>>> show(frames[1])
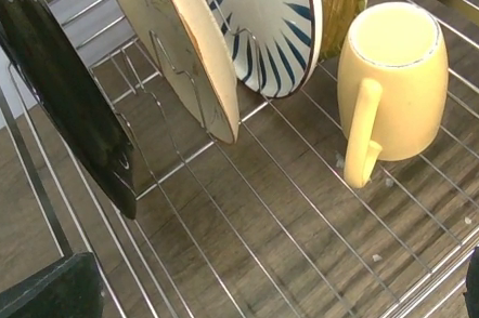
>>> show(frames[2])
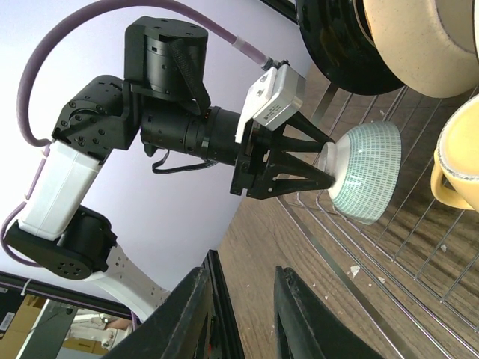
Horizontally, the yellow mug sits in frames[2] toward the right.
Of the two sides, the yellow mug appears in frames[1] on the right.
